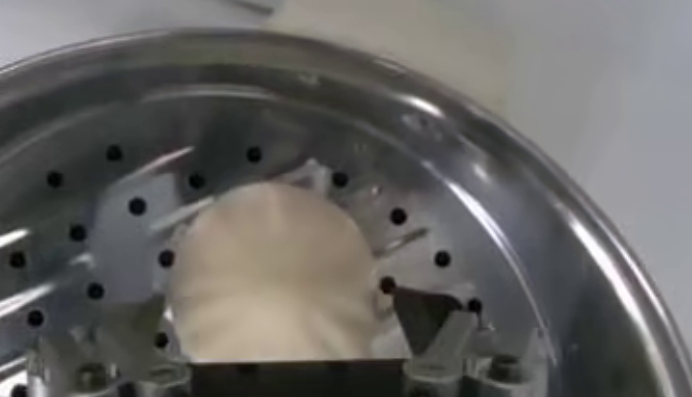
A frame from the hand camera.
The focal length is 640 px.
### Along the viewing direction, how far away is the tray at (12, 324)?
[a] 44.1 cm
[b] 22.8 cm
[b]

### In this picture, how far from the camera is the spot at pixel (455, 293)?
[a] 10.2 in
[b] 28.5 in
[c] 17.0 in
[a]

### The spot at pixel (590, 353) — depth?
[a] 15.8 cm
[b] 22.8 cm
[b]

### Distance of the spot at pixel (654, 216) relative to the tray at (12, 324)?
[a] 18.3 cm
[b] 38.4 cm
[b]

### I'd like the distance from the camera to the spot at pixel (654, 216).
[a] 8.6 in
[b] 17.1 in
[b]

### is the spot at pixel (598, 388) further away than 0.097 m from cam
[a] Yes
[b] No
[a]

